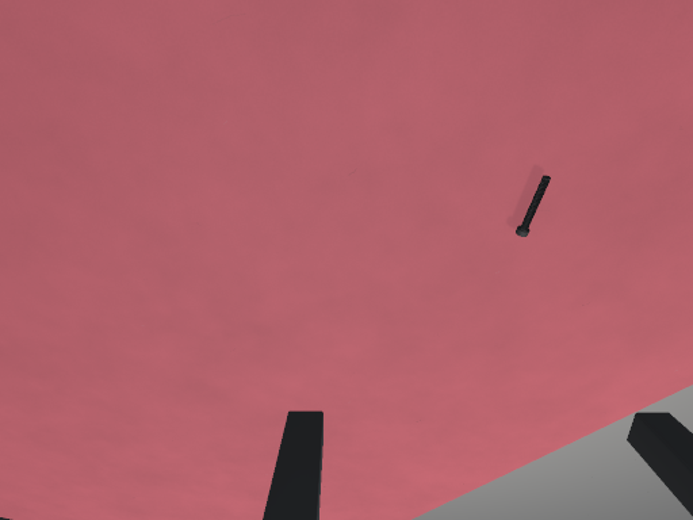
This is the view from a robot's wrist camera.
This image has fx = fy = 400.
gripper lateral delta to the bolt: Right: 0.058 m.
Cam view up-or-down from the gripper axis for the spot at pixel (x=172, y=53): Up.
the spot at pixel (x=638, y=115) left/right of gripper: Right.
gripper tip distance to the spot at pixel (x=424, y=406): 0.229 m.
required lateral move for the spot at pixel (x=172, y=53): Left.
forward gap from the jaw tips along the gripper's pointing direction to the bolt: 0.109 m.
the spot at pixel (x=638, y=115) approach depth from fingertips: 0.098 m.
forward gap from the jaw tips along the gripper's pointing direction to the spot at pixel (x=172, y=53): 0.102 m.
